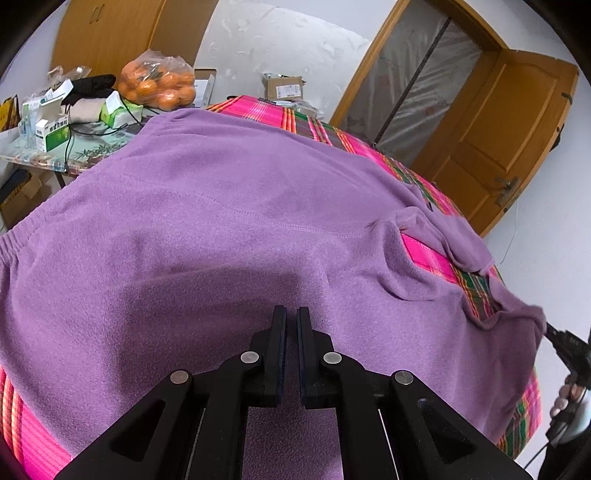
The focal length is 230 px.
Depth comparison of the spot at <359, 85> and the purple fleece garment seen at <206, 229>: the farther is the spot at <359, 85>.
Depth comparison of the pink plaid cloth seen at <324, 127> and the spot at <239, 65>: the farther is the spot at <239, 65>.
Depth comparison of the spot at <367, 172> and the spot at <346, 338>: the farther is the spot at <367, 172>.
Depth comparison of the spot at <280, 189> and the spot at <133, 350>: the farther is the spot at <280, 189>.
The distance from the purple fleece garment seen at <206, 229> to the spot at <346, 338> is 0.113 m.
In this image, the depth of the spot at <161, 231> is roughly 0.124 m.
